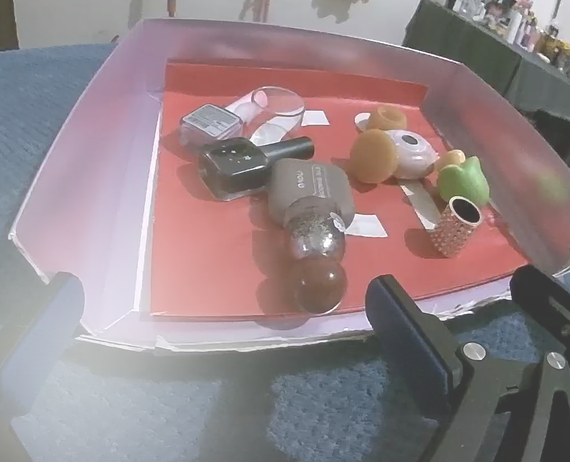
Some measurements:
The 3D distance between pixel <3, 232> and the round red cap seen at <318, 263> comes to 164 mm.
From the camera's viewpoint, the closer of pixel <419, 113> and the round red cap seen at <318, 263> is the round red cap seen at <318, 263>.
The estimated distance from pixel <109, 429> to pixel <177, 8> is 1429 mm.
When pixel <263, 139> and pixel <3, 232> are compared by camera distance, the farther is pixel <263, 139>.
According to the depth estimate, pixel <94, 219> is 136 mm from the camera.
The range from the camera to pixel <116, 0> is 1000 mm.
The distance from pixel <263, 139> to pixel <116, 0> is 1290 mm.
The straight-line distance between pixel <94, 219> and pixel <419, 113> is 313 mm.
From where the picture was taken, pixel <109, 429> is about 103 mm away.
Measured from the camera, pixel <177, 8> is 1103 mm away.
